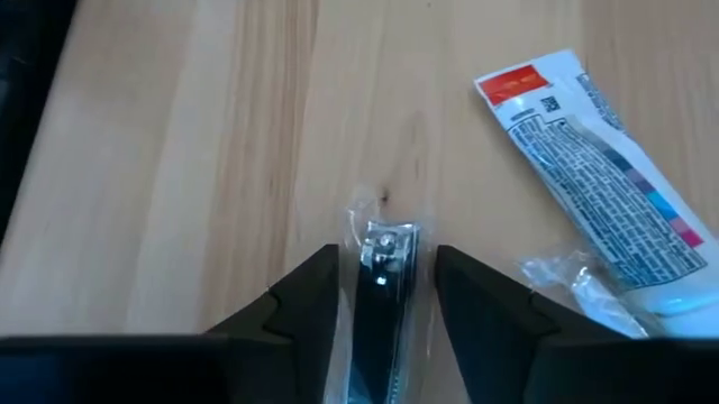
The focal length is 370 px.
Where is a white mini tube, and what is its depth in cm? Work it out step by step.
Location: (649, 237)
Edge pixels: (575, 223), (654, 165)
Span in pixels = √((654 − 575)² + (223 − 165)²) = 98 px
True span ≈ 2.6 cm
Distance = focal length × true span / span in pixels = 370 × 2.6 / 98 = 9.8 cm
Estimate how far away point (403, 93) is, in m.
0.115
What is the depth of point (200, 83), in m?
0.117
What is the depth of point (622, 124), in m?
0.111
